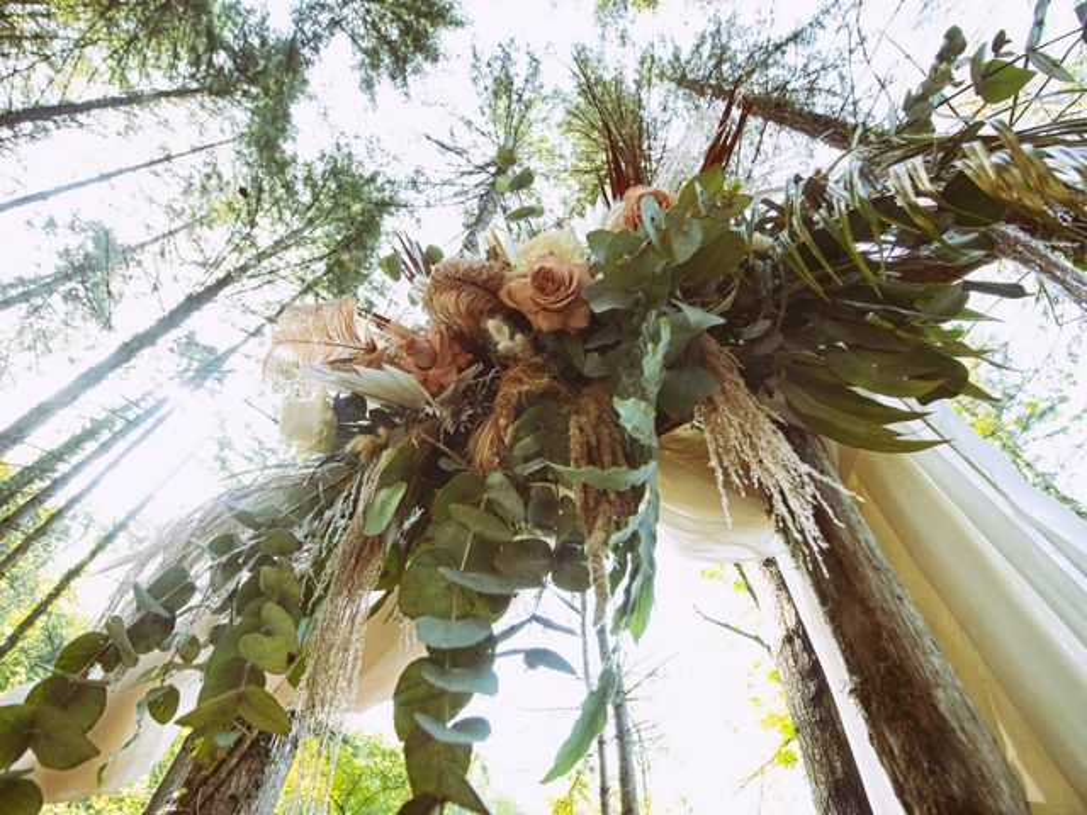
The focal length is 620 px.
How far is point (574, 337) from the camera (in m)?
0.537
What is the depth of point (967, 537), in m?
0.527
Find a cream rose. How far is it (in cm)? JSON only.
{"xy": [549, 292], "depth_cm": 51.5}
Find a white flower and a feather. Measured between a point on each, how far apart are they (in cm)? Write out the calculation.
White flower: at (547, 248), depth ≈ 57.7 cm
Feather: at (325, 333), depth ≈ 62.0 cm
Offset in the image plane ≈ 23.6 cm
Depth offset = 62.0 - 57.7 = 4.3 cm
Straight-line distance = sqrt(offset in the image plane^2 + depth offset^2) = sqrt(23.6^2 + 4.3^2) = 24.0 cm
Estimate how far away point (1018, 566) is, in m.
0.506
